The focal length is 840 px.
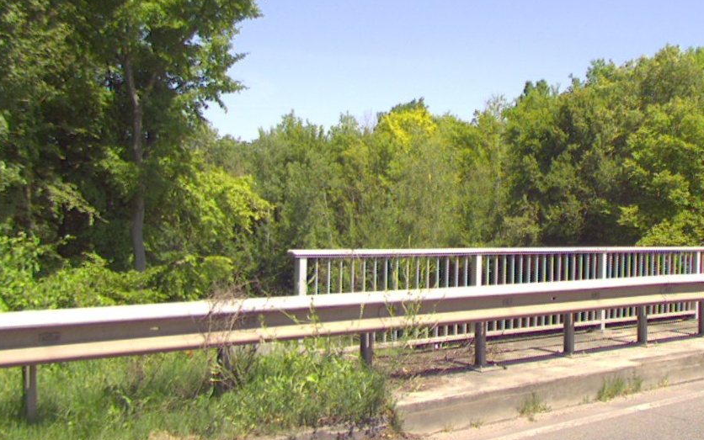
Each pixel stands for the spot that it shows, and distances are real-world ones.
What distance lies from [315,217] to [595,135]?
1091 inches

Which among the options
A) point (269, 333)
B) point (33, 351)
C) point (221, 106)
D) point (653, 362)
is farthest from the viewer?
point (221, 106)

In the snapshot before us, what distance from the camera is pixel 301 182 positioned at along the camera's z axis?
212 feet

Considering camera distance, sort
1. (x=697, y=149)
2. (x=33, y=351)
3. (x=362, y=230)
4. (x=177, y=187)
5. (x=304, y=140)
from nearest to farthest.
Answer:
(x=33, y=351) → (x=177, y=187) → (x=697, y=149) → (x=362, y=230) → (x=304, y=140)

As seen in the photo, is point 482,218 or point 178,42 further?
point 482,218

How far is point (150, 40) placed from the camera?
48.9ft

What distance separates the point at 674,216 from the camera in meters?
39.3

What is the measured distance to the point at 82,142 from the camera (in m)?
16.6

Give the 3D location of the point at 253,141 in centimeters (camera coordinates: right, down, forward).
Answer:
(-851, -650, 7275)

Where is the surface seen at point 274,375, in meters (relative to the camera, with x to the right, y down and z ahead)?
(-3.81, 7.38, 41.06)

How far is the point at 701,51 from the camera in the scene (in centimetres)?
5304

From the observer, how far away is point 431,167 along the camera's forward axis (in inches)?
1974

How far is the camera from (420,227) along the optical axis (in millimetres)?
49680

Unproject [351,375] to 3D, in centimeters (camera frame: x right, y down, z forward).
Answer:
(-3, 720, 4008)

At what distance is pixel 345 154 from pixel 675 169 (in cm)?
3875

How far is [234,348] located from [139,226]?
12579mm

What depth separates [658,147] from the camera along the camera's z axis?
40.1 m

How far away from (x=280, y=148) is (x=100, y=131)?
56.8m

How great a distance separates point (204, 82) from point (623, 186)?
95.4 feet

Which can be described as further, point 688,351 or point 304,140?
point 304,140

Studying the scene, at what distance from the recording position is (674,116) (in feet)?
134

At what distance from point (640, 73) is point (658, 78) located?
1153 mm

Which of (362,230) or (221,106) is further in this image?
(362,230)
